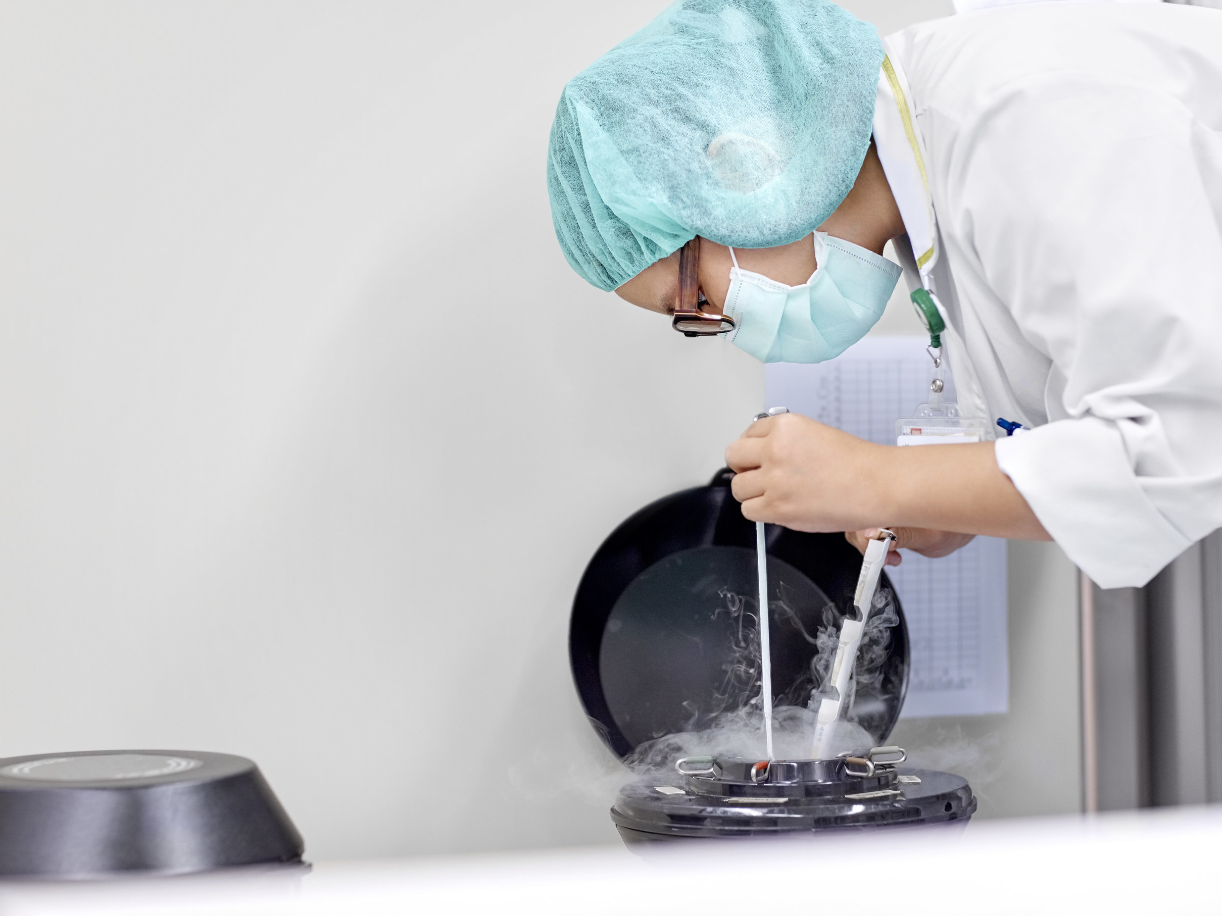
Please estimate the real-world length of the green surgical cap, taking its longest visible dimension. No need to be exact. Say it as you would aloud.
Twenty-five centimetres
Find the real distance, not the image one, between the labeled cryo cane located at (764, 616) and the surgical face mask located at (811, 305). No need to be exact. Say it as you would aloud.
Twenty-four centimetres
Can I get the width of the labeled cryo cane located at (764, 616)? No need to be exact. Say it as you would aloud.
One centimetre
